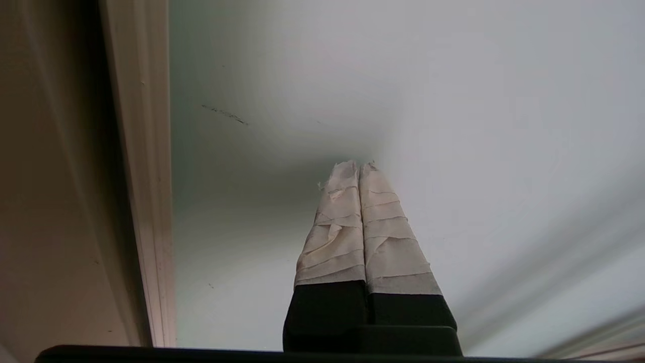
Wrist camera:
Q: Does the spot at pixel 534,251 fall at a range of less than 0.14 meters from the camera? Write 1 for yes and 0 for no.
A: 0
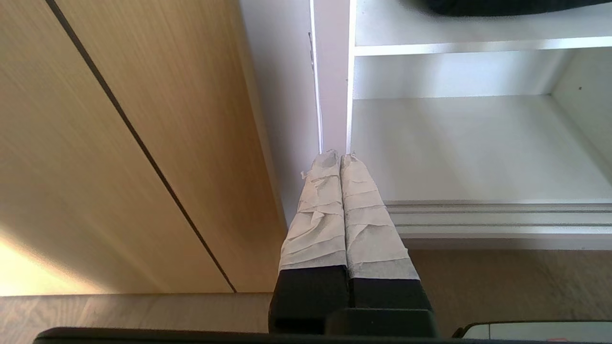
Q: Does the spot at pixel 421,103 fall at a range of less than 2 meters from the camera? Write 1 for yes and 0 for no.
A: 1
